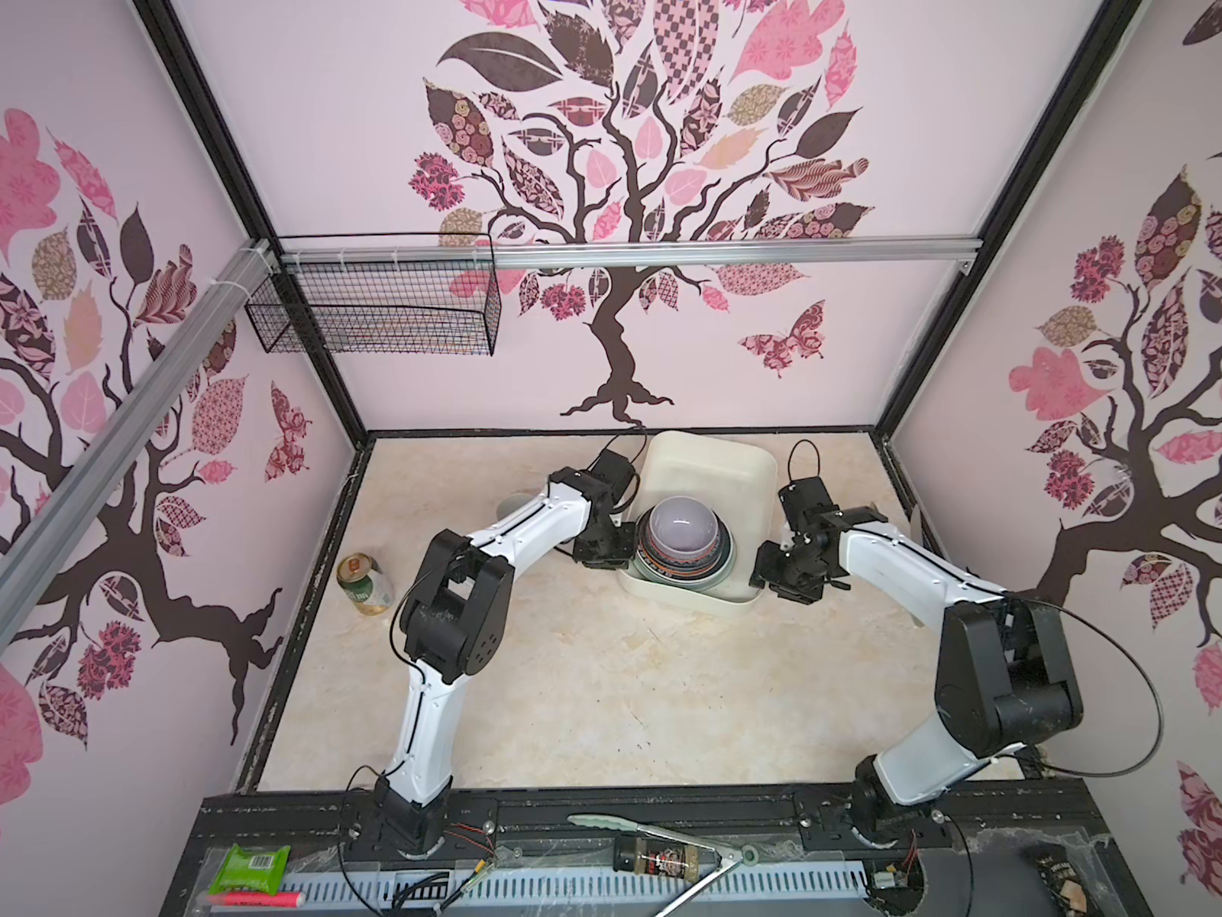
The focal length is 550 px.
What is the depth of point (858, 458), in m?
1.20
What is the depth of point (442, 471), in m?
1.16
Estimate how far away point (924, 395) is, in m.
1.15
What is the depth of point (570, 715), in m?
0.86
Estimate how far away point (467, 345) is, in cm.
88.3
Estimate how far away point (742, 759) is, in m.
0.82
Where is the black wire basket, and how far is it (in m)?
(335, 293), 0.953 m
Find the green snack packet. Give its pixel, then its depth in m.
(253, 869), 0.711 m
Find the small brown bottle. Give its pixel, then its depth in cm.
(636, 854), 70.4 cm
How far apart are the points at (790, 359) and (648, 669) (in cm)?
69.5
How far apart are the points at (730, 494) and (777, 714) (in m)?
0.42
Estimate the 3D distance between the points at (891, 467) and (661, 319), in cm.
61.8
